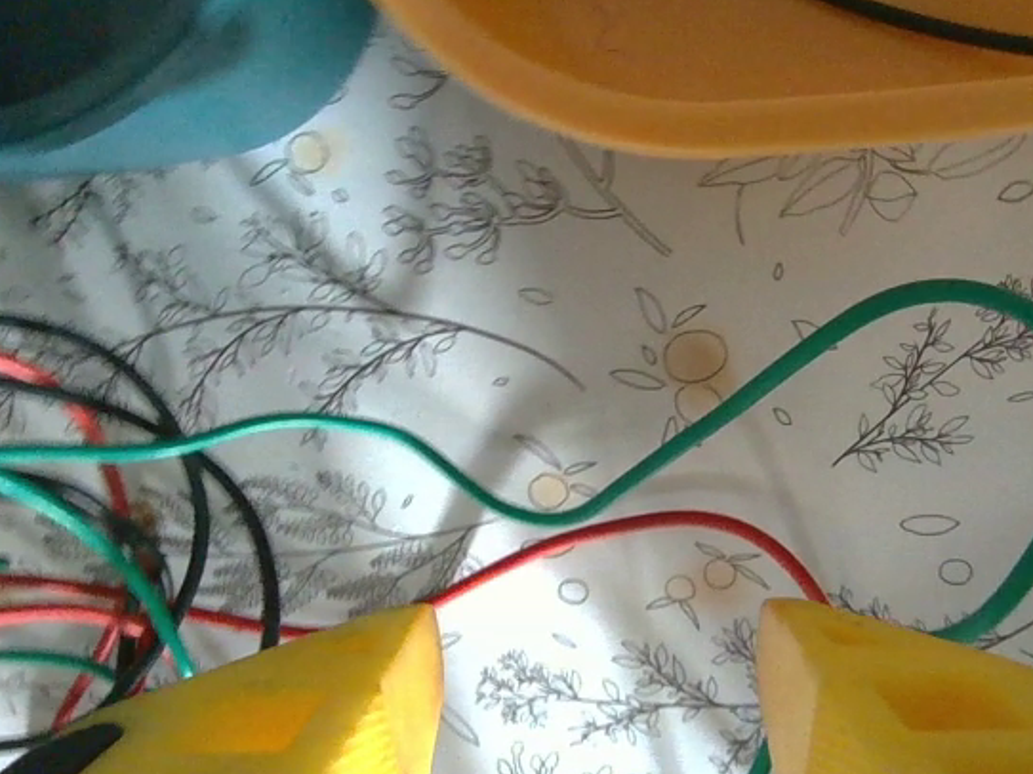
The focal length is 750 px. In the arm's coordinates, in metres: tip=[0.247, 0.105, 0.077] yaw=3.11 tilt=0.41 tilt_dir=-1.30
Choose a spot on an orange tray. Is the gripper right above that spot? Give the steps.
Orange tray: at (774, 71)
Where the gripper would land: (635, 513)
Offset right in the picture: about 0.029 m
Offset up in the picture: about 0.087 m
Picture right, in the arm's axes = (cos(yaw), sin(yaw)) = (cos(3.11), sin(3.11)) = (-1.000, 0.032)
Picture up, in the arm's axes = (-sin(yaw), cos(yaw)) = (-0.032, -1.000)
Move = offset right * picture right + offset up * picture up = 0.029 * (-1.000, 0.032) + 0.087 * (-0.032, -1.000) = (-0.032, -0.086) m
Target = tip + move = (0.247, 0.105) + (-0.032, -0.086) = (0.215, 0.019) m
Distance to move = sqrt((-0.032)^2 + (-0.086)^2) = 0.092 m
Lined up (within 0.02 m)? 0.092 >= 0.02, so no
